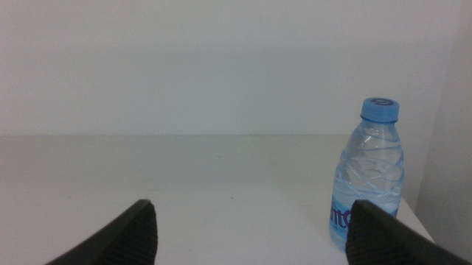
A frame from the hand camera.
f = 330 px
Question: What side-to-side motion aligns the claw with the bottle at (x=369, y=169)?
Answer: right 11.9 centimeters

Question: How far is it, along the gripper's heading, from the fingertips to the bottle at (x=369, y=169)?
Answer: about 18.4 centimeters

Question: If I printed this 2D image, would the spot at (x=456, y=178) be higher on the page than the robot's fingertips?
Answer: yes

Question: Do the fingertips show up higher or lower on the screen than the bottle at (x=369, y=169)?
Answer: lower

